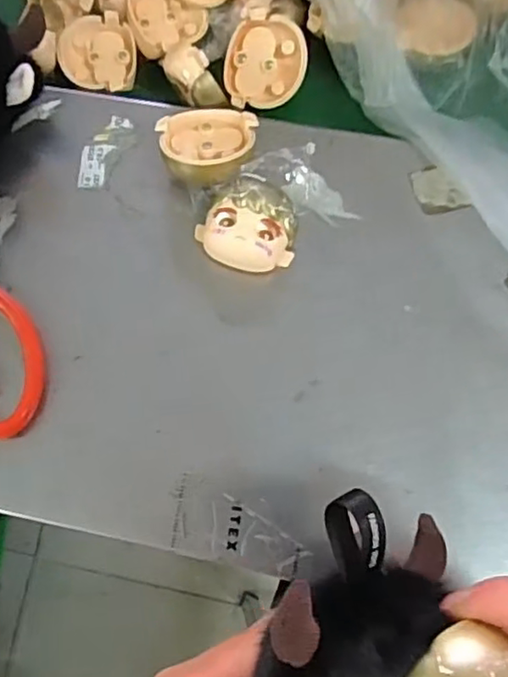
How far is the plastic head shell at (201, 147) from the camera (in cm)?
32.8
